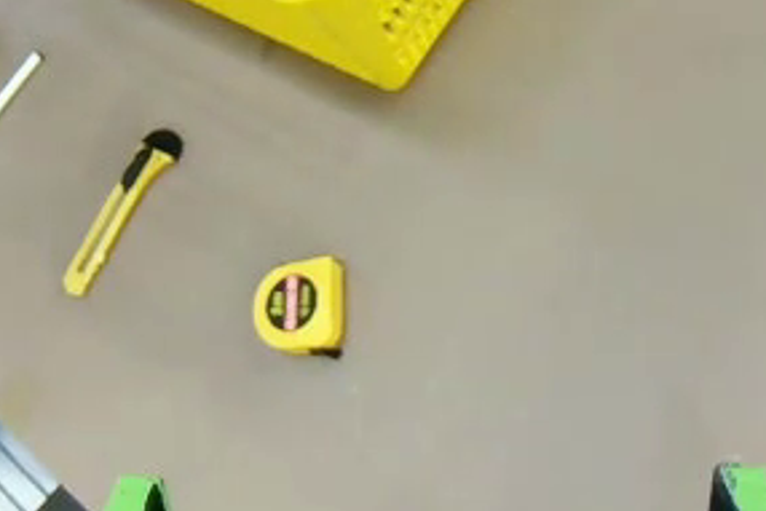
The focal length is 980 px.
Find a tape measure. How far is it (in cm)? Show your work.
Position in the image: (298, 298)
Edges: (299, 263), (299, 351)
Apparent size = 351 - 263 = 88 px
True size ≈ 5.8 cm
Distance from the camera = focal length × true size / apparent size = 980 × 5.8 / 88 = 64.6 cm
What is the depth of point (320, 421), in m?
0.610
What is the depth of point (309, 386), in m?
0.621
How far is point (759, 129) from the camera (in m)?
0.612
